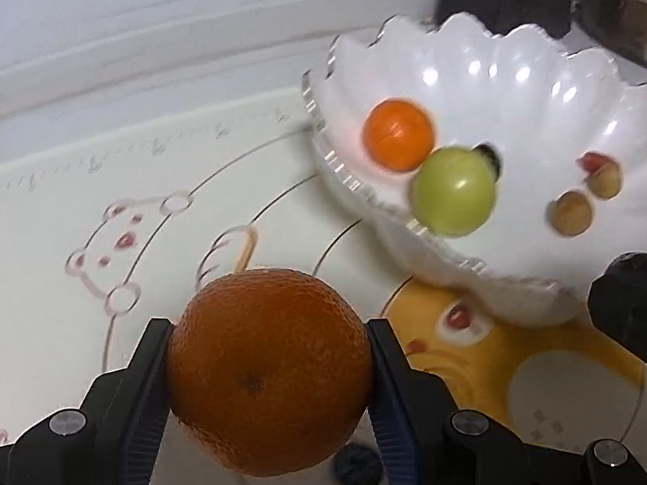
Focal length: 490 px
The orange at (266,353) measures 0.043 meters across.
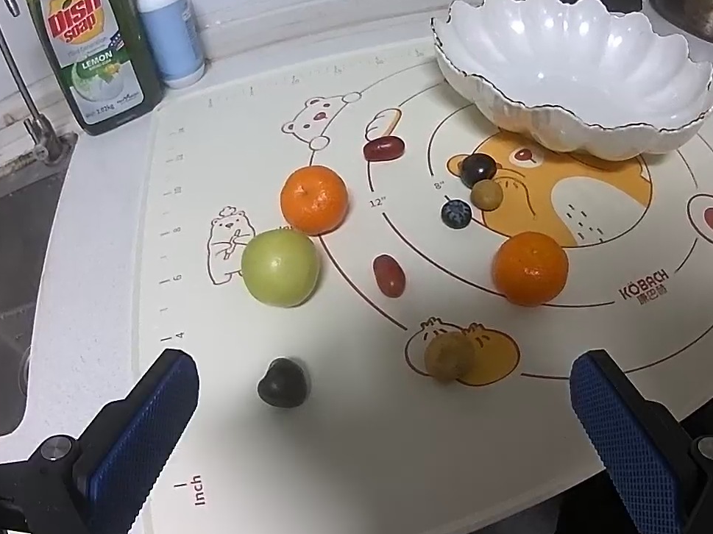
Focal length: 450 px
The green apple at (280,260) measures 0.047 meters across.
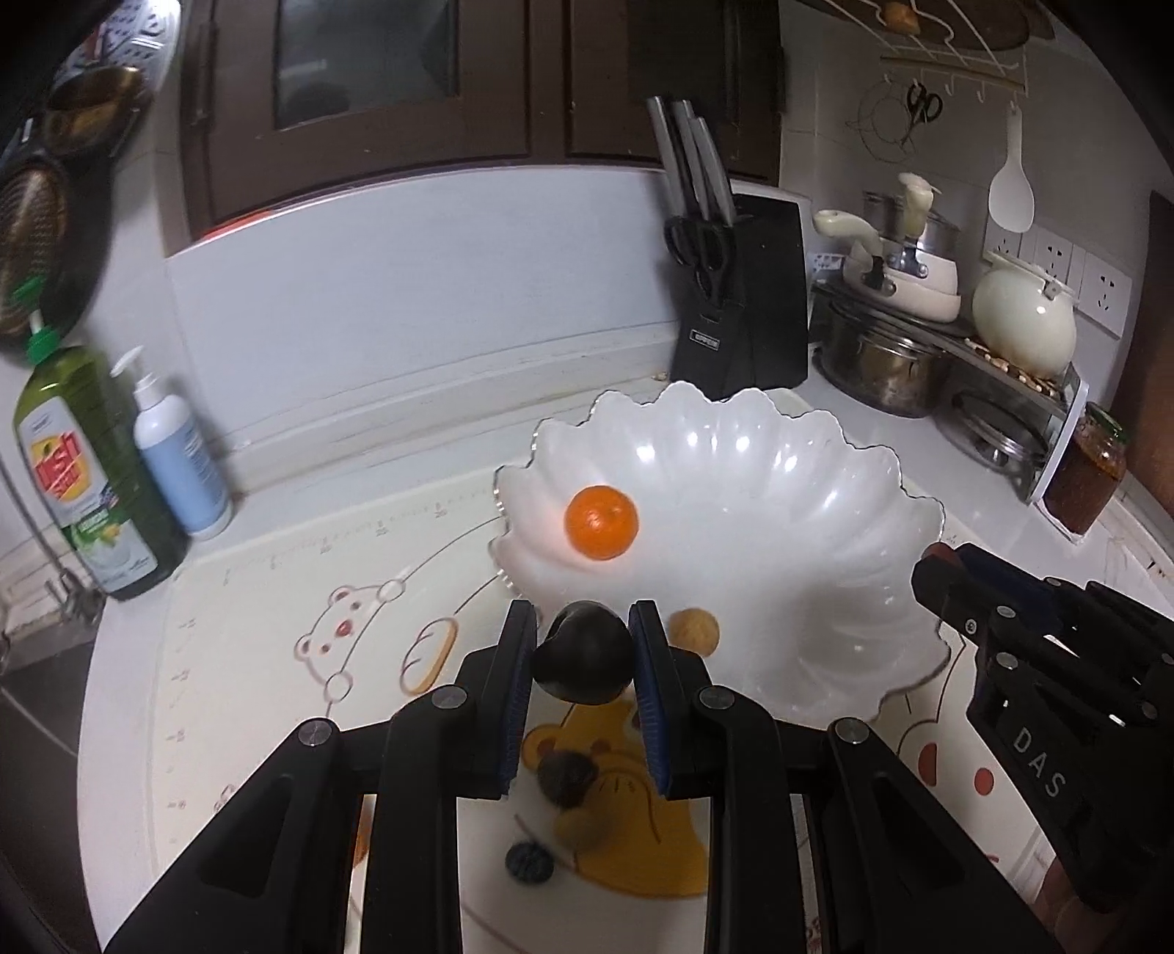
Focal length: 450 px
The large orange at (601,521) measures 0.046 meters across.
